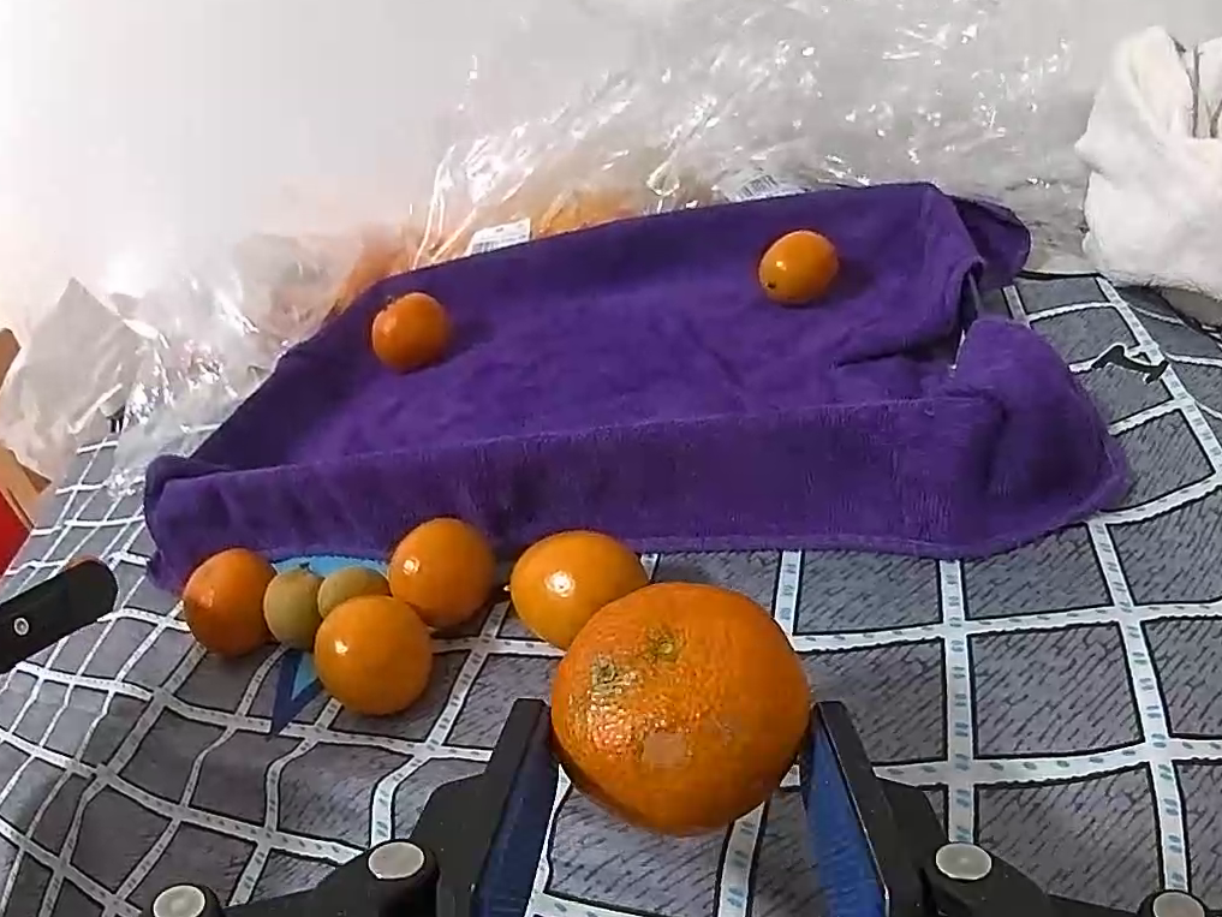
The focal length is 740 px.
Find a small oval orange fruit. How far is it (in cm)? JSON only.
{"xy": [800, 265], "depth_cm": 29.3}
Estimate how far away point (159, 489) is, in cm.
26.6
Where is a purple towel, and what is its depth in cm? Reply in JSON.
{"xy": [620, 383], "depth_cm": 28.9}
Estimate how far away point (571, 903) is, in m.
0.14
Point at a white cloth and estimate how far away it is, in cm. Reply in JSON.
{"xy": [1208, 210], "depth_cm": 20.1}
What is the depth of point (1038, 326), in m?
0.26
